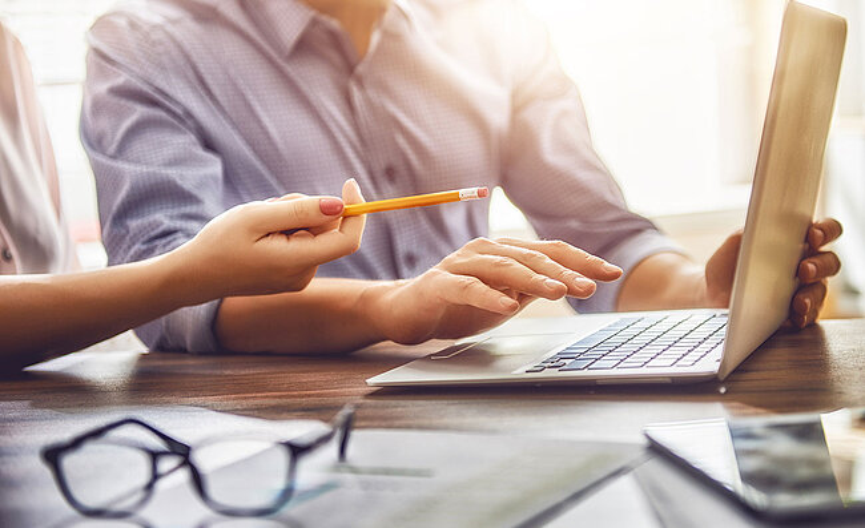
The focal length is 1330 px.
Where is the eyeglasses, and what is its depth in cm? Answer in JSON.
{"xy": [212, 467], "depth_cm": 77.8}
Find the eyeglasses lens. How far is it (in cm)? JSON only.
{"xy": [244, 472], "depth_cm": 75.6}
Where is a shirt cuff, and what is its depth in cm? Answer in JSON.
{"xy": [627, 264], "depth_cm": 150.1}
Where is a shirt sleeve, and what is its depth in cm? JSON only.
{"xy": [148, 172], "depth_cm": 138.1}
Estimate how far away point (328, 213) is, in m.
1.047
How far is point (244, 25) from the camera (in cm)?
156.2
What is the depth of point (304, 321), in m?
1.213
